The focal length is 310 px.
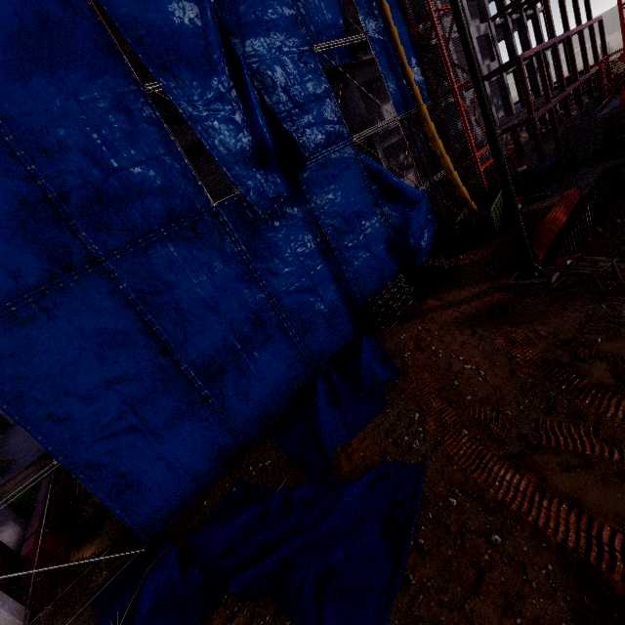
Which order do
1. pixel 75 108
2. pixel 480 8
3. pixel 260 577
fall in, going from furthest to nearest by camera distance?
pixel 480 8 > pixel 75 108 > pixel 260 577

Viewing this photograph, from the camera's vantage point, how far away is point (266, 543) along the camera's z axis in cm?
784

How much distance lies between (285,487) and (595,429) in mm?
7638

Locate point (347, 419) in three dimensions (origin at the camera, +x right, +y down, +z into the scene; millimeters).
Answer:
(1153, 3556, 10391)

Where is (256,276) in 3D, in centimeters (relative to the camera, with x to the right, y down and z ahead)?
(-215, -137, 1198)

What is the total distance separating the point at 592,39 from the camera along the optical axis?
31219 mm

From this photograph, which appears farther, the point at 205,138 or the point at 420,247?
the point at 420,247

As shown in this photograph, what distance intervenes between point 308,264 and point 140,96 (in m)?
7.88

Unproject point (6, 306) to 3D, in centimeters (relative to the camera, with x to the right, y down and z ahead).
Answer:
(-781, -16, 798)

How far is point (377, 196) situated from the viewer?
15.9 metres

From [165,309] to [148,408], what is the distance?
10.4 ft

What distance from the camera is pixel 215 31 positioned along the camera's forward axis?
10961 mm

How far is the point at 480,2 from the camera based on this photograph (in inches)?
1034

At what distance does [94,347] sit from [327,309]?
28.3 ft

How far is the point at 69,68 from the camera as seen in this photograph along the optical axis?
8773 millimetres

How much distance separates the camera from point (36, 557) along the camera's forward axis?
31.1 ft

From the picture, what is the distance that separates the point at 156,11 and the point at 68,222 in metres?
7.29

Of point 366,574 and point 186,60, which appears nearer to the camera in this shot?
point 366,574

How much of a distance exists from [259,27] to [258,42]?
0.60m

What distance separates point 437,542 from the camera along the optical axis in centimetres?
614

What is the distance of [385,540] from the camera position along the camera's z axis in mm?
6547

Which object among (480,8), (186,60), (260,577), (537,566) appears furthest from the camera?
(480,8)
